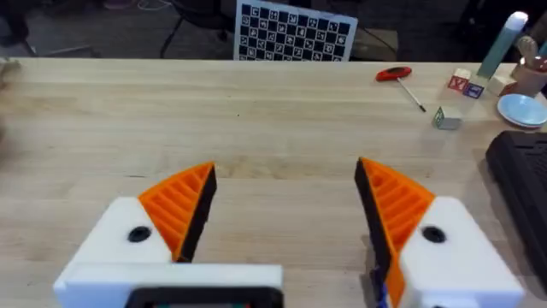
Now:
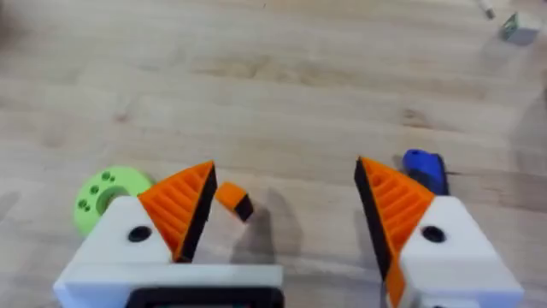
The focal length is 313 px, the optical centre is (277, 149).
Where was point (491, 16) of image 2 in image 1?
[424, 110]
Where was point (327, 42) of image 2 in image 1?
[293, 141]
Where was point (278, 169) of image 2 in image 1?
[259, 258]
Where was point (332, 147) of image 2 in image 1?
[307, 232]
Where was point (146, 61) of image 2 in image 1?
[135, 169]
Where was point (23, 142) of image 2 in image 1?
[11, 256]
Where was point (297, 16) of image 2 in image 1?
[266, 122]
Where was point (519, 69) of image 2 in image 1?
[454, 150]
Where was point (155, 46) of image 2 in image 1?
[144, 156]
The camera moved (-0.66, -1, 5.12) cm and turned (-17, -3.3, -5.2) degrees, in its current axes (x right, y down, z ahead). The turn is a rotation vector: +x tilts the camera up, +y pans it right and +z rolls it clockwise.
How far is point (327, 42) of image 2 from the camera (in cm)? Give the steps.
Match in image 1: (293, 141)
Lens distortion: small
Without the rotation = (293, 141) rotated by (17, 3.3, 5.2) degrees = (318, 47)
Parallax in x = 318 - 327 = -9 px, too small to triangulate
Depth by eye ≈ 45.9 cm
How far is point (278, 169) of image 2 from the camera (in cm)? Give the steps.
Match in image 1: (259, 258)
Lens distortion: small
Without the rotation = (259, 258) rotated by (17, 3.3, 5.2) degrees = (272, 160)
Parallax in y = 160 - 169 = -9 px, too small to triangulate
Depth by eye ≈ 38.2 cm
